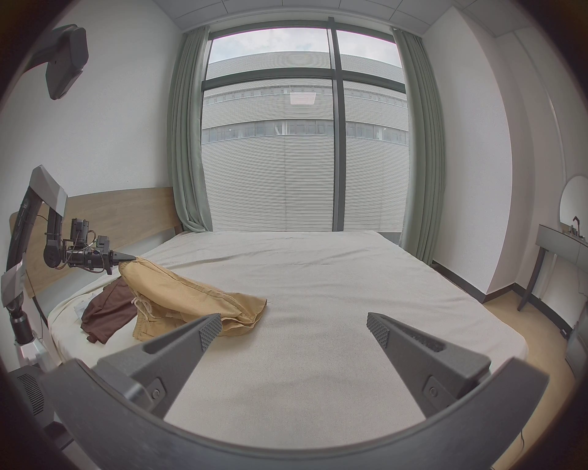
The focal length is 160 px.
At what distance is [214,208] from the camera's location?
1.54m

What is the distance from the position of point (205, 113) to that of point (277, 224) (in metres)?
1.43

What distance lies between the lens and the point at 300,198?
5.129 feet

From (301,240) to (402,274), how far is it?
0.74 metres

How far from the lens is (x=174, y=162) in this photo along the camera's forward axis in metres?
1.21

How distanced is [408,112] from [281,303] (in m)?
2.00

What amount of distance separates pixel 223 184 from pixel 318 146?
1.03 meters

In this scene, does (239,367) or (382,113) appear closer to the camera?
(239,367)

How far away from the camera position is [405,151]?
4.269 ft

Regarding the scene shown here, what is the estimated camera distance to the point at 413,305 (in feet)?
1.49

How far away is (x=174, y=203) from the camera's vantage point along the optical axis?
4.364ft

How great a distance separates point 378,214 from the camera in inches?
58.03

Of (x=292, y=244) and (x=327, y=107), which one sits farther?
(x=327, y=107)

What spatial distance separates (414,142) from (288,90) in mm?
1352

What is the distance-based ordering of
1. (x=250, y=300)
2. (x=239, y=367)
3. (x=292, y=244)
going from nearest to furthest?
(x=239, y=367)
(x=250, y=300)
(x=292, y=244)

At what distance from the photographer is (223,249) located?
1036mm

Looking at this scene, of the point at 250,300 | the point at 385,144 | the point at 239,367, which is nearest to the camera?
the point at 239,367

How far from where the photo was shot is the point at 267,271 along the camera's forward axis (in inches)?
29.64

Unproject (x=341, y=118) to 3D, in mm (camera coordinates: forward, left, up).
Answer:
(1224, -441, 1082)

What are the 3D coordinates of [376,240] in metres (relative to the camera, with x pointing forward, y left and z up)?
(1.182, -0.666, -0.041)

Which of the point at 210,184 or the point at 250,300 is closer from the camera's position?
the point at 250,300

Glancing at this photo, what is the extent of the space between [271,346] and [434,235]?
1.91m

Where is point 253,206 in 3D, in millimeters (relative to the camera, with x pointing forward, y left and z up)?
(1563, 413, 295)
